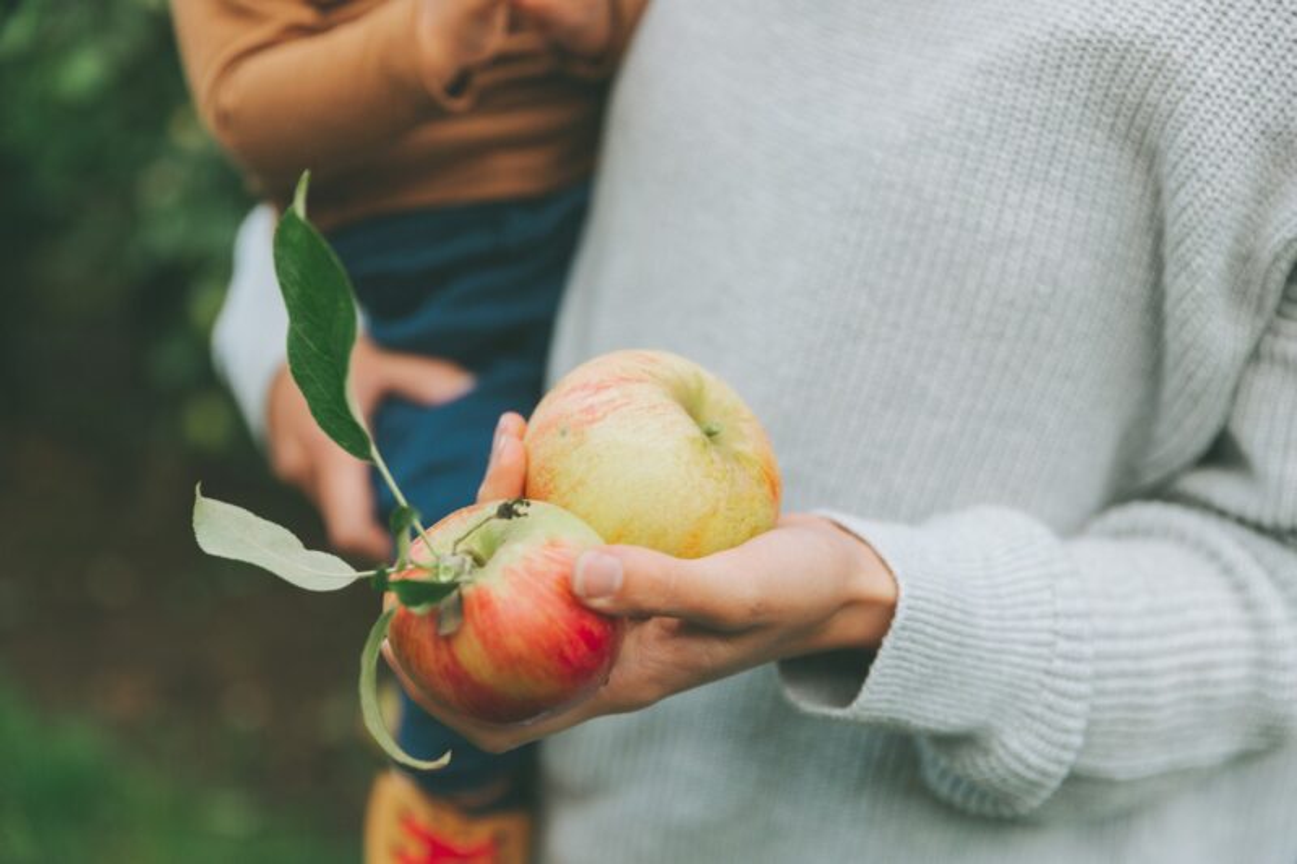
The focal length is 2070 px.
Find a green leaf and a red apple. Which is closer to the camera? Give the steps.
Green leaf: at (320, 325), depth: about 58.5 cm
Red apple: at (652, 454), depth: about 65.4 cm
Depths: 58.5 < 65.4
Closer: green leaf
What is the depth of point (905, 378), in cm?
77.0
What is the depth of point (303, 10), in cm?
86.8
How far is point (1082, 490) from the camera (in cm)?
79.2
